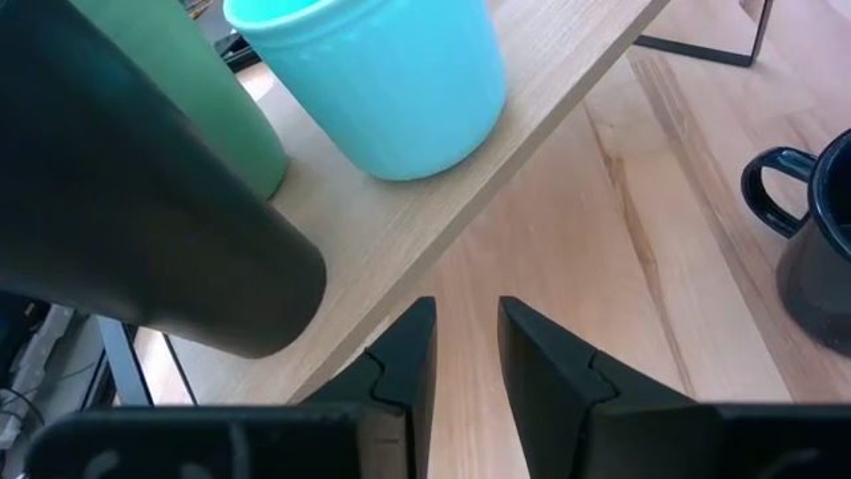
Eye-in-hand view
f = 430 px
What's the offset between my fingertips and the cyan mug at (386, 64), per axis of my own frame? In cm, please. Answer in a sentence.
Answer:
For the tool tip to get to the cyan mug at (386, 64), move it 2.4 centimeters to the left, 6.2 centimeters up and 5.0 centimeters forward.
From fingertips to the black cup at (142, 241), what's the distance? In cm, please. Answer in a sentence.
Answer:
From the end effector fingertips to the black cup at (142, 241) it is 9.5 centimeters.
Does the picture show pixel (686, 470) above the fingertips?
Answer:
No.
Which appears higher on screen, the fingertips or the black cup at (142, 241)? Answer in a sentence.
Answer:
The black cup at (142, 241) is higher in the camera image.
